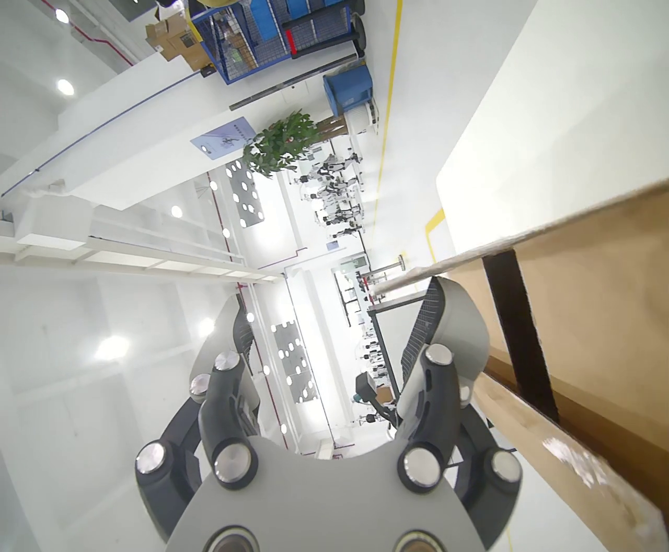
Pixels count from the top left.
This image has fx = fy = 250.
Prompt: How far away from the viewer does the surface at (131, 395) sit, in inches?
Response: I'd say 129.0 in.

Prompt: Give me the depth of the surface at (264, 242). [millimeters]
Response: It's 6711 mm away.

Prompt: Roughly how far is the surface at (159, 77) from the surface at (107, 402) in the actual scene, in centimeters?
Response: I get 409.6 cm.

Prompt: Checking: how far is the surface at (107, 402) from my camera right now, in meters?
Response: Around 2.989 m.

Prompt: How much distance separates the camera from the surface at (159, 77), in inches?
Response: Somewhere near 116.7 in.

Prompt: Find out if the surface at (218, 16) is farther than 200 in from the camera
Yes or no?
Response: No.

